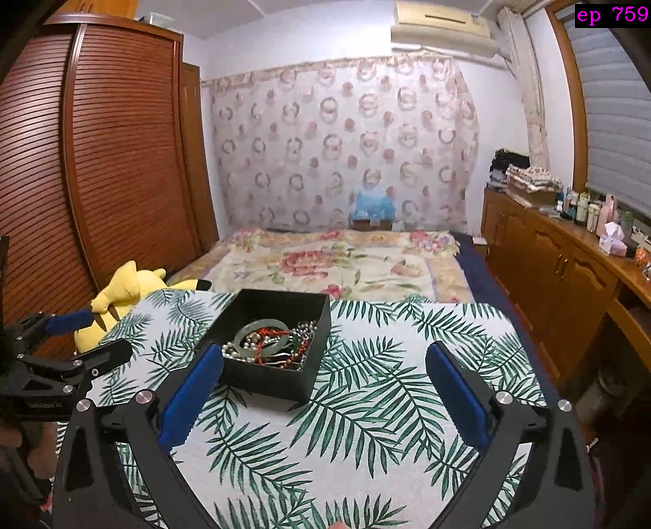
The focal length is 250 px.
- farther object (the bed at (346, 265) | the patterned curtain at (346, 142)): the patterned curtain
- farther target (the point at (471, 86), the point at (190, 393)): the point at (471, 86)
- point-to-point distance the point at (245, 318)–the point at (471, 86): 229.9 centimetres
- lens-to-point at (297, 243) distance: 141.7 centimetres
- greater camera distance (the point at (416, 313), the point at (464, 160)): the point at (464, 160)
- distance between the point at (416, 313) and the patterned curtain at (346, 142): 186.0 centimetres
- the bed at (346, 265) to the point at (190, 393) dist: 108.9 centimetres
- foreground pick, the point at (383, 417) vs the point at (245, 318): the point at (383, 417)
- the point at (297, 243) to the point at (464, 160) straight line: 151.0 centimetres
